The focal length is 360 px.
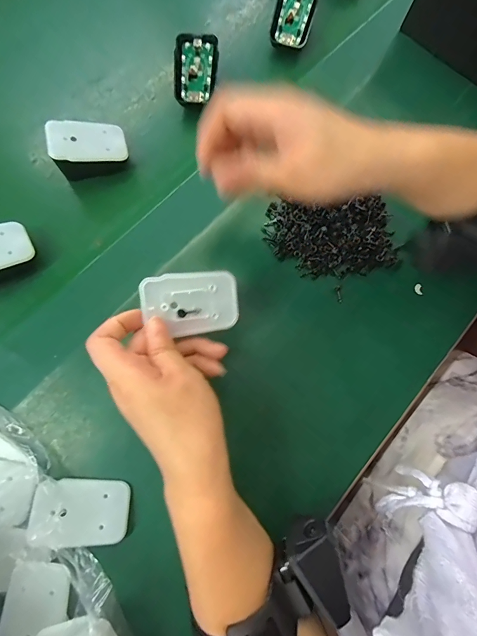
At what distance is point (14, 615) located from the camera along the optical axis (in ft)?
0.819

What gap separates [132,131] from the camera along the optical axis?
1.228ft

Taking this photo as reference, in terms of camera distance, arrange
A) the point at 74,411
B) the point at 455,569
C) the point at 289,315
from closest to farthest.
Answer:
the point at 455,569
the point at 74,411
the point at 289,315

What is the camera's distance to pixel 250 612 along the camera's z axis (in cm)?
20.6

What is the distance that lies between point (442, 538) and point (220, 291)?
0.211m

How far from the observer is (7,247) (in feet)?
1.000

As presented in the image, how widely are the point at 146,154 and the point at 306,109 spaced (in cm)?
20.8

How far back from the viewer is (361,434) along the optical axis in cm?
34.4

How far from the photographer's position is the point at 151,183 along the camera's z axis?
364mm

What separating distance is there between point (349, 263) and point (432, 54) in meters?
0.291

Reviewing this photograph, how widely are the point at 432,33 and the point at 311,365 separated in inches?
16.11

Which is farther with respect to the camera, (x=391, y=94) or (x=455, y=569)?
(x=391, y=94)

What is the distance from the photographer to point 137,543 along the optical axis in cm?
27.6

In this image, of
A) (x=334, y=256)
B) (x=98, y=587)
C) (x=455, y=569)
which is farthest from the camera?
(x=334, y=256)

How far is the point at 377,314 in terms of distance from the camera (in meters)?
0.361

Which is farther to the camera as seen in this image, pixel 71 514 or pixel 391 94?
pixel 391 94

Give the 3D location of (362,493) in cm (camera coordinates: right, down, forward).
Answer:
(12.1, 17.2, 34.9)

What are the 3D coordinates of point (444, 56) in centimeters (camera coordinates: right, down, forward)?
(24.6, -31.1, 42.5)

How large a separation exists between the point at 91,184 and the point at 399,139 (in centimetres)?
27.6

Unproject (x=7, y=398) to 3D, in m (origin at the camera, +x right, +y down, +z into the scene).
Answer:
(-0.187, 0.066, 0.290)

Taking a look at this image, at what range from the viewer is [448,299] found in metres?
0.334

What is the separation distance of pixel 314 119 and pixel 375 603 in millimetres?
399

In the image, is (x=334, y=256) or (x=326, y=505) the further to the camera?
(x=334, y=256)
